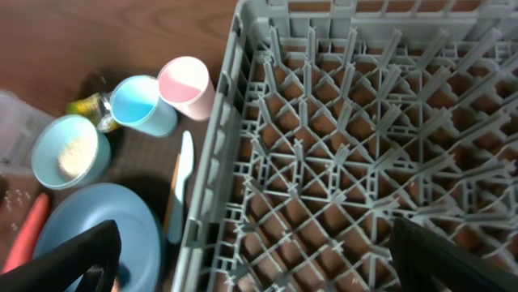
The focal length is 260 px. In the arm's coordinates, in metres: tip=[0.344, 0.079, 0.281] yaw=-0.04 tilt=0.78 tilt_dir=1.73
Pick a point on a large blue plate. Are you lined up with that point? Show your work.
Large blue plate: at (103, 202)
Going straight down, the gripper lands at: (295, 237)
Offset right in the picture ≈ -0.290 m
Offset up in the picture ≈ 0.047 m
Picture right, in the arm's axes = (cos(yaw), sin(yaw)) = (cos(-0.04), sin(-0.04)) = (0.999, -0.040)
Picture up, in the arm's axes = (-sin(yaw), cos(yaw)) = (0.040, 0.999)
Move = offset right × picture right + offset up × picture up = -0.290 × (0.999, -0.040) + 0.047 × (0.040, 0.999) = (-0.288, 0.059) m
New position = tip + move = (0.344, 0.079) + (-0.288, 0.059) = (0.056, 0.138) m
Length of the move = √((-0.288)² + 0.059²) = 0.294 m
Lined up (within 0.02 m)? 0.294 ≥ 0.02, so no
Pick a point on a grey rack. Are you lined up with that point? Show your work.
Grey rack: at (362, 133)
Going straight down, the gripper lands at: (295, 237)
Offset right in the picture ≈ 0.102 m
Offset up in the picture ≈ 0.144 m
Picture right, in the arm's axes = (cos(yaw), sin(yaw)) = (cos(-0.04), sin(-0.04)) = (0.999, -0.040)
Picture up, in the arm's axes = (-sin(yaw), cos(yaw)) = (0.040, 0.999)
Move = offset right × picture right + offset up × picture up = 0.102 × (0.999, -0.040) + 0.144 × (0.040, 0.999) = (0.108, 0.140) m
New position = tip + move = (0.344, 0.079) + (0.108, 0.140) = (0.452, 0.219) m
Length of the move = √(0.108² + 0.140²) = 0.177 m
Lined up (within 0.02 m)? 0.177 ≥ 0.02, so no
